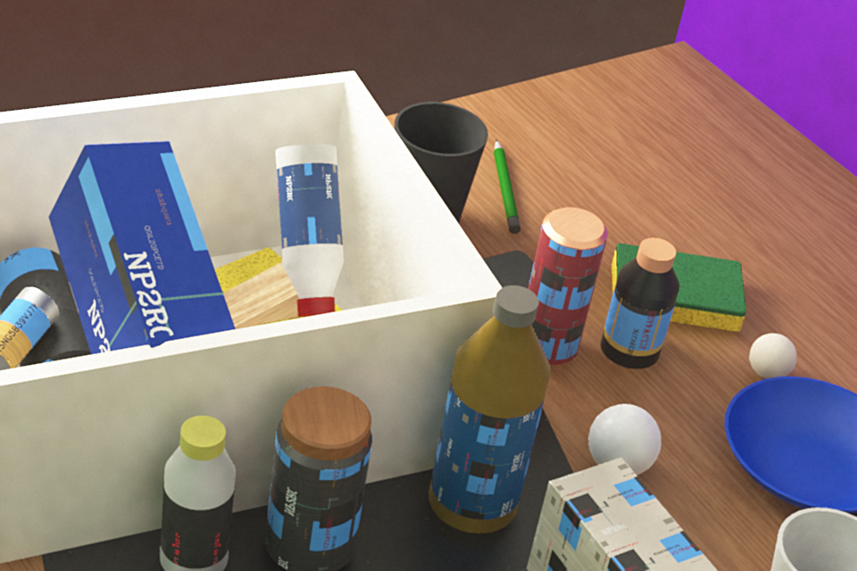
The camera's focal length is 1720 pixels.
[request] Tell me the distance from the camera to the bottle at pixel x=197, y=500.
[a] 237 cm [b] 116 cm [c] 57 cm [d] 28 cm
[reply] b
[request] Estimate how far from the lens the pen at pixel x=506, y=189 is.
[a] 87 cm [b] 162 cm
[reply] b
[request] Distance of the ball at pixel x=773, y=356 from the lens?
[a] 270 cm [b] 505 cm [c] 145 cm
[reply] c
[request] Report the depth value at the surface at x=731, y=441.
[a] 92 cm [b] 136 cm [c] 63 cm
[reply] b
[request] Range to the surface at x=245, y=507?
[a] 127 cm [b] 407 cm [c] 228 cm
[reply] a
